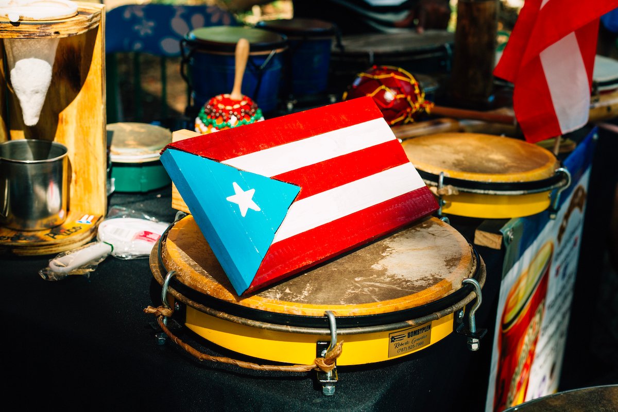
- Can the hand, opened 0.031 metres, get around the blue triangle on flag @ (228, 207)?
= Nope.
- Report the point-to-point distance between the blue triangle on flag @ (228, 207) and the plastic bag @ (108, 242). Answer in metres.
= 0.239
- What's the z-distance of the plastic bag from the camera in metres?
= 1.005
- I want to know how far the blue triangle on flag @ (228, 207) is from the camera. Answer in metres.
= 0.815
- Range to the metal ring on drum @ (348, 287) in metres?
= 0.822
